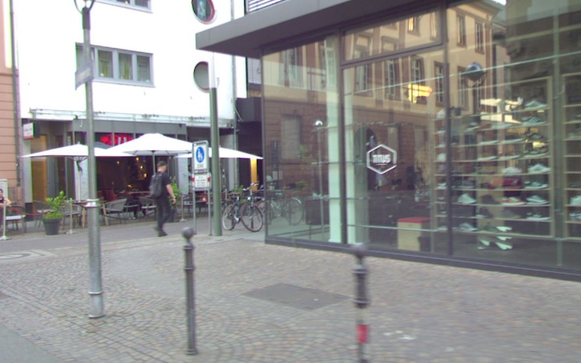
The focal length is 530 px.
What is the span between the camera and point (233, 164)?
23608 mm

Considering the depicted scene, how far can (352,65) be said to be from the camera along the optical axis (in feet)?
28.2

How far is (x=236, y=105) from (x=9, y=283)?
16.4 m

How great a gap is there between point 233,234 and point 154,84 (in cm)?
1060

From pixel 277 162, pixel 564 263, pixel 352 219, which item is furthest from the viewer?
pixel 277 162

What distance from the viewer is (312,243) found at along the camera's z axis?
9.41m

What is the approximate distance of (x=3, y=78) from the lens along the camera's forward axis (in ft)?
58.1

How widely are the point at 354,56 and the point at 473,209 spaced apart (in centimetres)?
327

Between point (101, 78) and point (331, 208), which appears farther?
point (101, 78)

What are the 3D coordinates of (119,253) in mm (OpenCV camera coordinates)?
(-3205, 1330, 10320)

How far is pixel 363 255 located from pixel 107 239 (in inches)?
296

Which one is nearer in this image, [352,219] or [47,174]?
[352,219]

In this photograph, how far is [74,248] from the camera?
11606mm

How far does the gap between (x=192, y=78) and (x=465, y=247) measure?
16.3 meters

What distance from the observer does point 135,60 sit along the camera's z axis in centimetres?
2092

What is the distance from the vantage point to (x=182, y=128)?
2197 centimetres

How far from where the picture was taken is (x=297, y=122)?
2652 centimetres

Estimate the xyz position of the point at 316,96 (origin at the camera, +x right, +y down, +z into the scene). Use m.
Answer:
(1.42, -4.29, 27.42)

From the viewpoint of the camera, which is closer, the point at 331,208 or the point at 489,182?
the point at 489,182

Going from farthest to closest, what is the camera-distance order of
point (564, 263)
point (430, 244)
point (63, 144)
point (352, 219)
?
point (63, 144)
point (352, 219)
point (430, 244)
point (564, 263)

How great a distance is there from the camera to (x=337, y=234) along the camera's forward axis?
9.57 m

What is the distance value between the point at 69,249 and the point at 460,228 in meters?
7.94

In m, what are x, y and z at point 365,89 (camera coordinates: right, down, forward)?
(1.37, -1.62, 9.46)
